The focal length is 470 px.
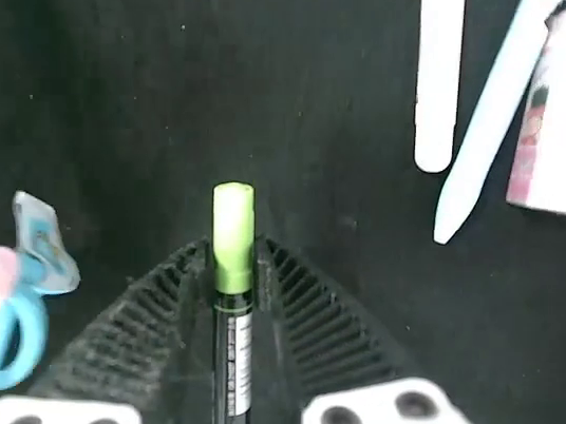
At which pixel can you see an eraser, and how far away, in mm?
(554,113), 141 mm

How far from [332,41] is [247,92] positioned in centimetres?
3.2

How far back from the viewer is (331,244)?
0.538 ft

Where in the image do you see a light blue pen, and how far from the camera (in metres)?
(507,91), 0.148 metres

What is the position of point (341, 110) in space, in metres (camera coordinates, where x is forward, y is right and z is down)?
(0.158, 0.020, -0.034)

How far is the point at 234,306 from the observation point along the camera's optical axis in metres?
0.130

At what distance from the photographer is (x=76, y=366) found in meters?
0.088

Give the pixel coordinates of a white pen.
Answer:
(438, 60)

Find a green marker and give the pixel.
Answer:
(232, 233)

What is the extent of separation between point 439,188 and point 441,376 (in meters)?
0.066

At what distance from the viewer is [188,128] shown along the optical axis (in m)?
0.160

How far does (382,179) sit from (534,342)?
7.7 cm

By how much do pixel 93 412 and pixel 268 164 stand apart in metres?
0.101

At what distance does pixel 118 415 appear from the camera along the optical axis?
0.246ft

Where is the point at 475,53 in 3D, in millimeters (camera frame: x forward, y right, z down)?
(155, 63, -52)

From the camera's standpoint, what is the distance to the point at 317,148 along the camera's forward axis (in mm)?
160

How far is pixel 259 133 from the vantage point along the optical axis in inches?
6.29

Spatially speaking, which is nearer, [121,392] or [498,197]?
[121,392]

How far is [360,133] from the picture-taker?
159mm

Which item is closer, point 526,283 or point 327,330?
point 327,330

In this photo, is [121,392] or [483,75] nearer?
[121,392]
